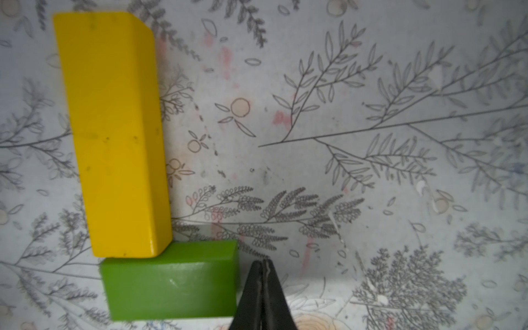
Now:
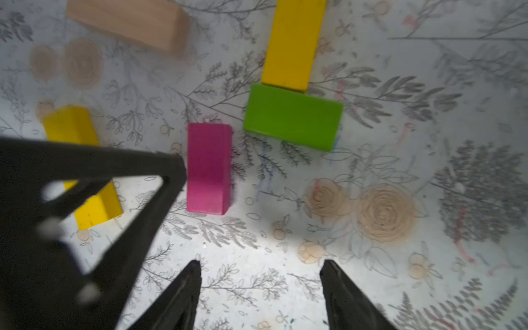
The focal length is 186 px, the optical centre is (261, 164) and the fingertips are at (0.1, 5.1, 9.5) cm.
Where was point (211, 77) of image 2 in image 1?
[39, 235]
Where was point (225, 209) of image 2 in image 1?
out of view
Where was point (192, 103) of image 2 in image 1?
[25, 272]
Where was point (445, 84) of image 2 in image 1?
[342, 190]
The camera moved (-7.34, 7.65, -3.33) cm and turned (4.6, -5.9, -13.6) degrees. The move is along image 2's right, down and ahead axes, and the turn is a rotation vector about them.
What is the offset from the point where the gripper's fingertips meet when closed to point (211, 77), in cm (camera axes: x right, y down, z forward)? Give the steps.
Match in image 1: (39, 235)
Lens distortion: small
Corrected for the turn = (39, 235) rotated by (-4.6, 5.9, 13.6) degrees = (66, 196)
Parallax in x = 66 − 211 = -145 px
Pixels from centre = 66 − 261 = -195 px
Depth = (focal length × move right − pixels from centre × move ahead) / parallax = (186 × (-7.34) − (-195) × (-3.33)) / (-145) = (-1365.24 − 649.35) / (-145) = -2014.59 / (-145) = 13.9 cm
Right of the camera ≈ -3.8 cm
Down from the camera ≈ -6.1 cm
Offset = (right, down, depth) − fingertips = (-3.8, -6.1, 13.9) − (0.1, 5.1, 9.5) = (-3.9, -11.2, 4.4) cm
Would closing now pinch that exact spot? no
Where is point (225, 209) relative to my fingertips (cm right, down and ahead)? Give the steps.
Match in image 1: out of view, so can't triangulate
Estimated depth ≈ 13.6 cm
Right of the camera ≈ -2.7 cm
Down from the camera ≈ 3.1 cm
Offset = (right, down, depth) − fingertips = (-2.7, 3.1, 13.6) − (0.1, 5.1, 9.5) = (-2.8, -2.0, 4.1) cm
Would closing now pinch that exact spot? no
